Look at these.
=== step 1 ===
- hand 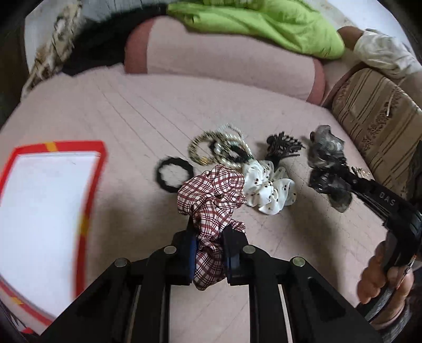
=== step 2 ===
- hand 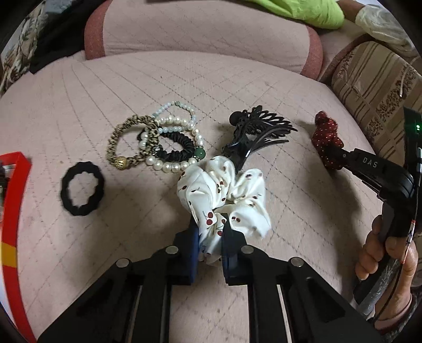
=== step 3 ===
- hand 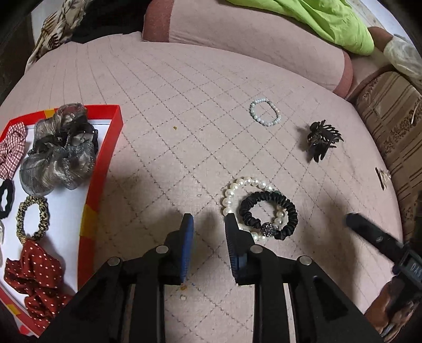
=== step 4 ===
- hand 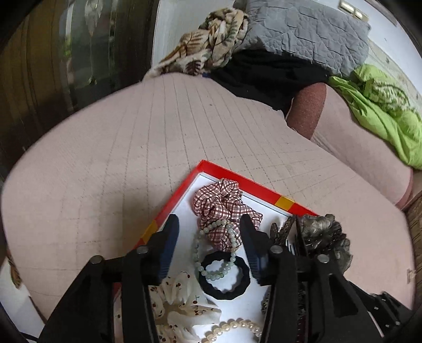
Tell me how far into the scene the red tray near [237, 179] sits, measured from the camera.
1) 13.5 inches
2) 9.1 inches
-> 2)
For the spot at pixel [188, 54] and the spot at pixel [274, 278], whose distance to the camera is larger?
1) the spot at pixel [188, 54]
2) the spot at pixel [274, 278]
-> 1)
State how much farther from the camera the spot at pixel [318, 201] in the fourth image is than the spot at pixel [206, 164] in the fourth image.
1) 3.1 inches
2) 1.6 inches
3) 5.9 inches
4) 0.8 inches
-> 2)
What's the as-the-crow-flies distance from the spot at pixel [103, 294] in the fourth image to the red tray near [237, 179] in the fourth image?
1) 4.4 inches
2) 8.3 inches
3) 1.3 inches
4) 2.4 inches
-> 2)
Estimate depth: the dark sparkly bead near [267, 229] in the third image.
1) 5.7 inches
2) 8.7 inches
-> 1)
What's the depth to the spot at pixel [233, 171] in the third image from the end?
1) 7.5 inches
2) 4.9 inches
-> 2)
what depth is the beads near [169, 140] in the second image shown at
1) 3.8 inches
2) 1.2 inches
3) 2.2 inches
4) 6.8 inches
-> 4)
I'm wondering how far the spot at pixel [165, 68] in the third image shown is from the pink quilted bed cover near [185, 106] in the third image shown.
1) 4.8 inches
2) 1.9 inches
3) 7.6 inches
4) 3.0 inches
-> 1)
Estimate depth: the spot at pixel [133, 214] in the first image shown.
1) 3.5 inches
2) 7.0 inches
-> 2)
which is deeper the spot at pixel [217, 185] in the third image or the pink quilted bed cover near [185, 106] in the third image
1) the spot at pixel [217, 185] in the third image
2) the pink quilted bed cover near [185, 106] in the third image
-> 2)
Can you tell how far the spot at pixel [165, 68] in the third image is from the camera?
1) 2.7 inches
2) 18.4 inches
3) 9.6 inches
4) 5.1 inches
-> 3)
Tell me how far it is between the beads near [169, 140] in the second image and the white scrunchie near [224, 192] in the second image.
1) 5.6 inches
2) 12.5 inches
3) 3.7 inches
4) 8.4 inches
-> 3)
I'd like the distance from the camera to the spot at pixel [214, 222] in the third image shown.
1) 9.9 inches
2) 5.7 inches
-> 2)
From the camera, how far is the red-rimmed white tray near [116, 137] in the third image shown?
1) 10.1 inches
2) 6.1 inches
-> 2)
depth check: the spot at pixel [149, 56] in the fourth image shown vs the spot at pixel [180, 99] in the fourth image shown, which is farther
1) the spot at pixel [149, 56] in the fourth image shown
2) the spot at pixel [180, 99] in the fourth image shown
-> 1)
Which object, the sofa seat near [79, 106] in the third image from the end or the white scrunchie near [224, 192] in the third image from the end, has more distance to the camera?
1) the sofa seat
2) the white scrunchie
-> 1)
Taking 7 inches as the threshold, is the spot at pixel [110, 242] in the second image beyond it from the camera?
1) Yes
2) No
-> 2)
